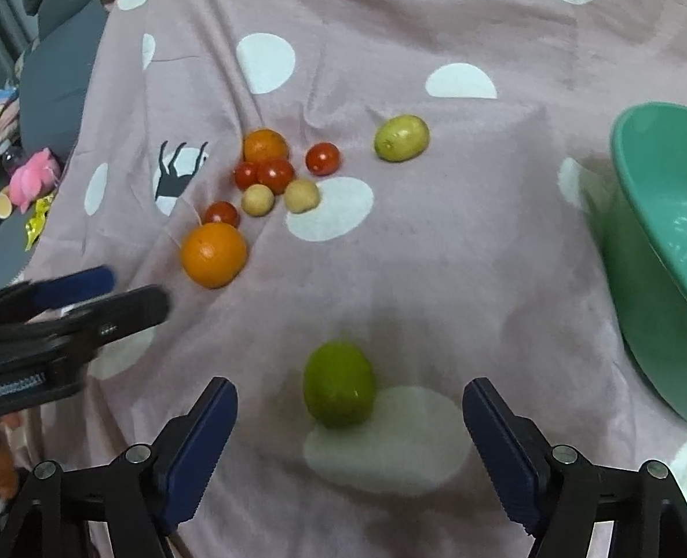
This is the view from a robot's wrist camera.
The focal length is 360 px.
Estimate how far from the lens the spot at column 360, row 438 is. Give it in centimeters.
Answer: About 13.8 cm
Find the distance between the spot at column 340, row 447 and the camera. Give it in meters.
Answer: About 0.133 m
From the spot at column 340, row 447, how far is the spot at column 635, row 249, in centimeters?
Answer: About 14.3 cm
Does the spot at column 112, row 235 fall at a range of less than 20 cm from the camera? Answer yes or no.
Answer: No
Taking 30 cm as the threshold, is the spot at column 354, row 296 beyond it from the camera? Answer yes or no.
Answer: No
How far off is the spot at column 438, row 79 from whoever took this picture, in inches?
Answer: About 11.8 in
